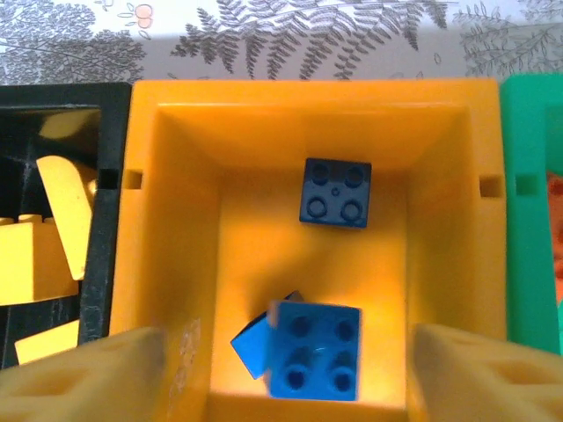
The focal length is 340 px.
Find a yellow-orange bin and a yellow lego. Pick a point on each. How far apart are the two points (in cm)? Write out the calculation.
Yellow-orange bin: pixel (214, 242), depth ≈ 17.6 cm
Yellow lego: pixel (33, 267), depth ≈ 16.2 cm
Gap in the image plane ≈ 8.5 cm
Depth gap = 17.6 - 16.2 = 1.4 cm
Total distance = √(gap in the image plane² + depth gap²) = √(8.5² + 1.4²) = 8.6 cm
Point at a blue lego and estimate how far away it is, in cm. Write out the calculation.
Position in the image: (335, 197)
Edges: (302, 189), (368, 195)
Size in pixels = √((368 - 302)² + (195 - 189)²) = 66 px
Actual size ≈ 3.1 cm
Distance = focal length · actual size / size in pixels = 340 · 3.1 / 66 = 16.0 cm
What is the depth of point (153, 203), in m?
0.115
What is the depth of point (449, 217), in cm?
11.6
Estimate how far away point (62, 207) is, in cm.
16.3
